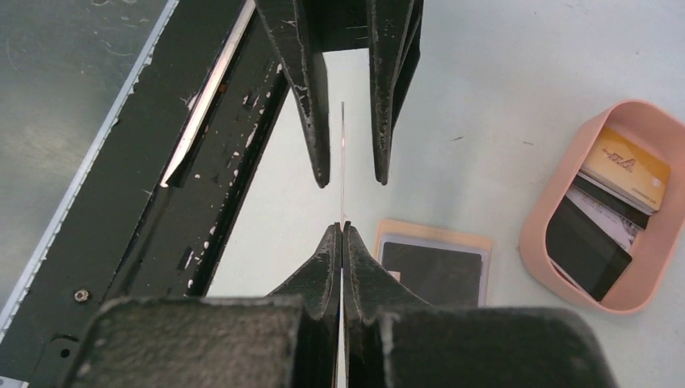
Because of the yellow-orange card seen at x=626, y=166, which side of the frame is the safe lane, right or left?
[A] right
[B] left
[B]
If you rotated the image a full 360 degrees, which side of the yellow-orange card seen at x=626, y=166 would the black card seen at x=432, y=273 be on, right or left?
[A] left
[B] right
[A]
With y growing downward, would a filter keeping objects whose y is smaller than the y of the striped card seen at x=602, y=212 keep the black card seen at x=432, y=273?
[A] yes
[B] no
[B]
